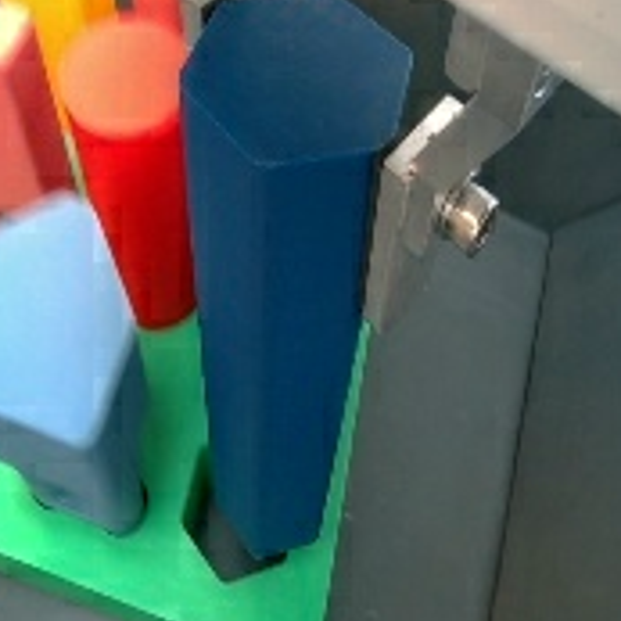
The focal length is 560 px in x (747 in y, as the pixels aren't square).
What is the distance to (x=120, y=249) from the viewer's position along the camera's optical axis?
236mm

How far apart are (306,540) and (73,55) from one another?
170 mm

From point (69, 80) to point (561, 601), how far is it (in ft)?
0.90

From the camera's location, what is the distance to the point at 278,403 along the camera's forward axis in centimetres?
15.9

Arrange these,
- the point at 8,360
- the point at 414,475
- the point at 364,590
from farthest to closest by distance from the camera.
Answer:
the point at 414,475 → the point at 364,590 → the point at 8,360

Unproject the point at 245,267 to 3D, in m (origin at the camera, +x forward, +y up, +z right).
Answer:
(0.128, 0.007, -0.015)

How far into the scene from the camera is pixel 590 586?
26.2cm

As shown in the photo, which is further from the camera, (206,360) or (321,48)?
(206,360)

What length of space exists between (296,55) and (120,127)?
9.5 cm

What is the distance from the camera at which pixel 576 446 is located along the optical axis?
11.91 inches

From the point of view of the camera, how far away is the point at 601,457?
290 mm

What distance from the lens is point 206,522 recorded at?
278 mm

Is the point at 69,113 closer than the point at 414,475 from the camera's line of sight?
Yes

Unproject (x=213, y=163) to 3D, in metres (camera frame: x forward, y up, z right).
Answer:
(0.121, 0.024, -0.021)

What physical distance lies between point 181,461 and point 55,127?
0.416 feet

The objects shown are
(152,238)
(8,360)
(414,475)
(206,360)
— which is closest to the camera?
(8,360)

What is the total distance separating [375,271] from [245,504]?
0.10 m

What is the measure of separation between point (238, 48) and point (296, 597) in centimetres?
17.4

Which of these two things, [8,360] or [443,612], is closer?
[8,360]

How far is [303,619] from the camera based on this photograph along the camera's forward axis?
23.2 cm

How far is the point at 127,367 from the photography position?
0.17 m

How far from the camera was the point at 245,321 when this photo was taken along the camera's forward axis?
14.0cm

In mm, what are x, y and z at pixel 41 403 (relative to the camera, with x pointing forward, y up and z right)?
(151, -19, -75)
